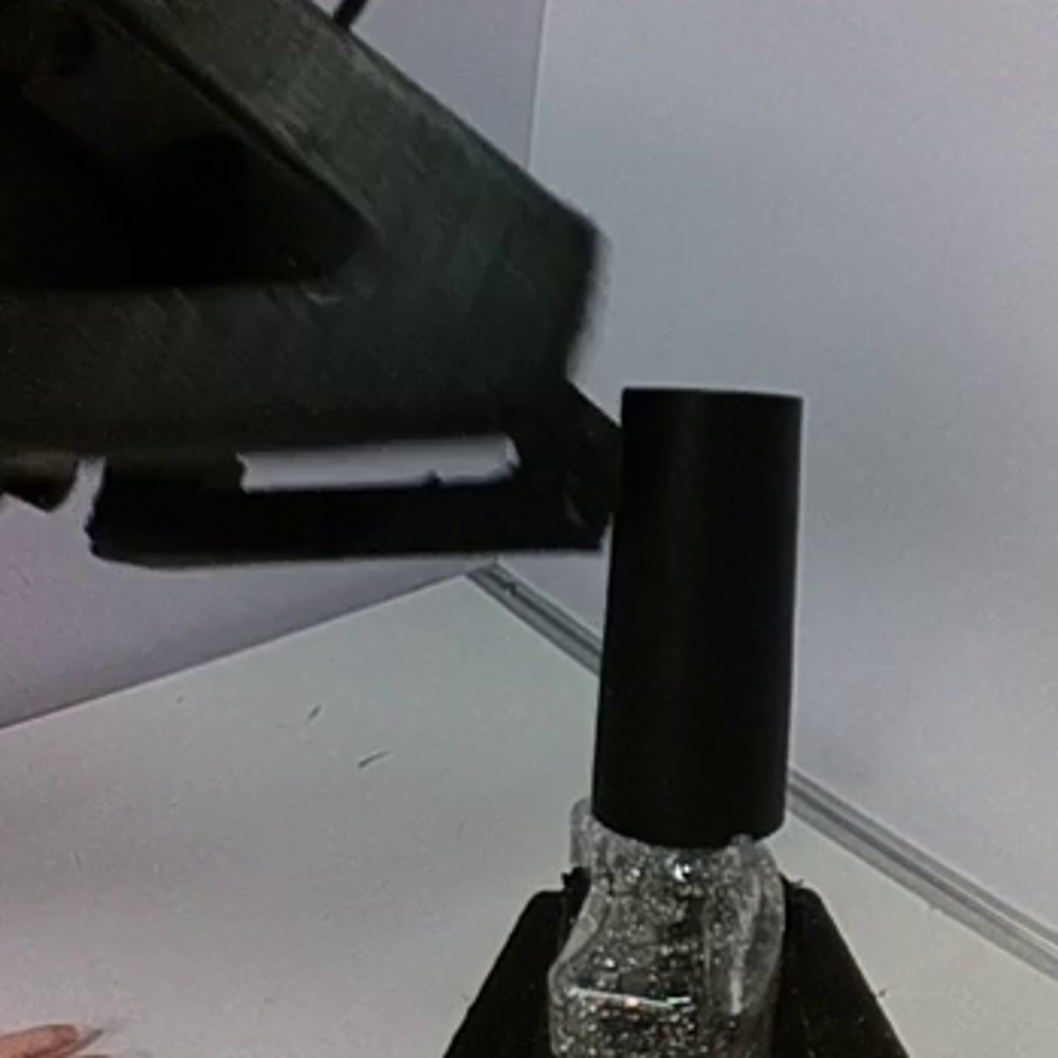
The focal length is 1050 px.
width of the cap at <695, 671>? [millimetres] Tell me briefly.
The cap at <695, 671>: about 15 mm.
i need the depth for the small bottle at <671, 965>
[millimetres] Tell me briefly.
Estimated at 71 mm.
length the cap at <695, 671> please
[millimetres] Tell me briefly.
It's 36 mm long.
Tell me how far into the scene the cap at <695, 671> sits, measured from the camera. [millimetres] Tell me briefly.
Close to 78 mm.
